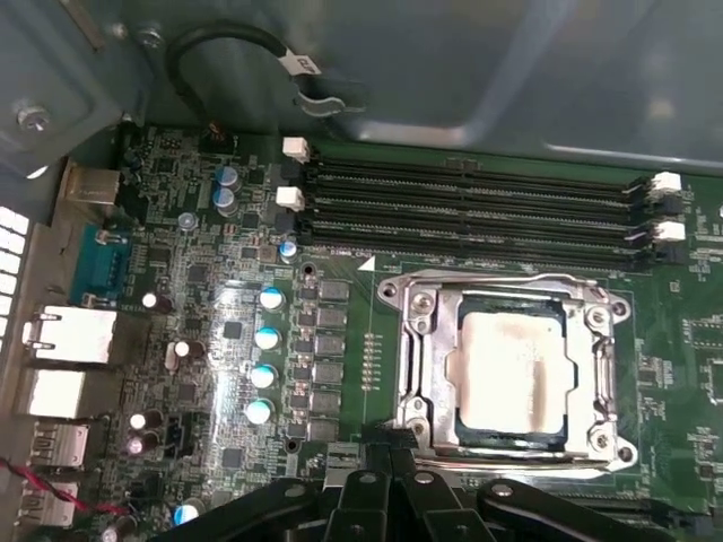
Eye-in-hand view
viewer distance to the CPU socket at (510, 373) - 16.7 cm
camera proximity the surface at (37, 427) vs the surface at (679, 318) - the surface at (37, 427)
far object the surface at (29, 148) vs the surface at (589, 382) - the surface at (589, 382)
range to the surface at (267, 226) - 18.1 cm
